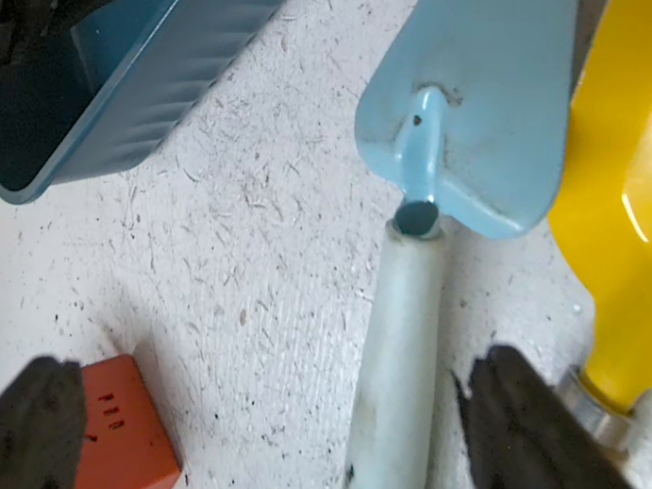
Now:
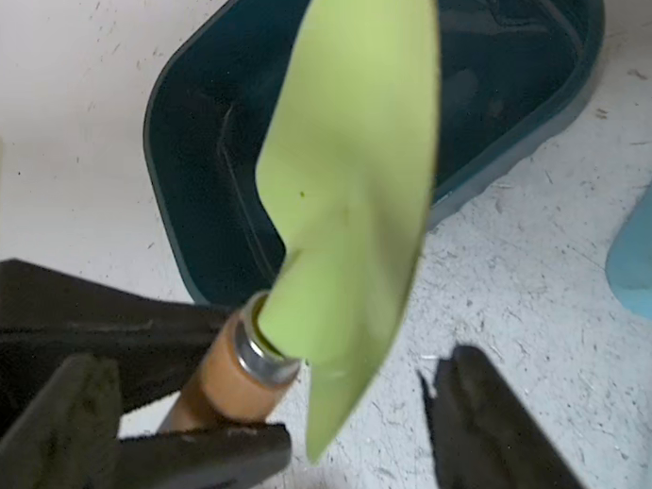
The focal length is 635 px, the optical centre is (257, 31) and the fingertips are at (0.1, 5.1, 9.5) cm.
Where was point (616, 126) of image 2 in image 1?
out of view
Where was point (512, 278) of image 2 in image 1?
[293, 126]
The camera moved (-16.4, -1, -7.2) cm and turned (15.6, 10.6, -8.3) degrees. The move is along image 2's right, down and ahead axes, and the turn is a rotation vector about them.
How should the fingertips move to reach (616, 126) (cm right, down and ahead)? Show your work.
Same point in image 1: out of view, so can't triangulate
Depth ≈ 30.2 cm
Right of the camera ≈ 17.0 cm
Down from the camera ≈ 4.3 cm
Offset = (right, down, depth) − fingertips = (17.0, 4.3, 30.2) − (0.1, 5.1, 9.5) = (16.9, -0.8, 20.7) cm
Between the fingers? no
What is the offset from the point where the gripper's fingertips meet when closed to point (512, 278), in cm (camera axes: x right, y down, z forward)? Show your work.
Same point in image 1: (293, 126)
Lens distortion: small
Without the rotation = (293, 126) rotated by (-15.6, -10.6, 8.3) degrees = (144, 313)
Shift in x = 144 − 512 = -368 px
Pixels from centre = 144 − 257 = -113 px
Depth = (focal length × move right − pixels from centre × move ahead) / shift = (635 × (-16.4) − (-113) × (-7.2)) / (-368) = (-10414 − 813.6) / (-368) = -11227.6 / (-368) = 30.5 cm
Right of the camera ≈ 12.2 cm
Down from the camera ≈ 11.0 cm
Offset = (right, down, depth) − fingertips = (12.2, 11.0, 30.5) − (0.1, 5.1, 9.5) = (12.1, 5.9, 21.0) cm
Between the fingers? no
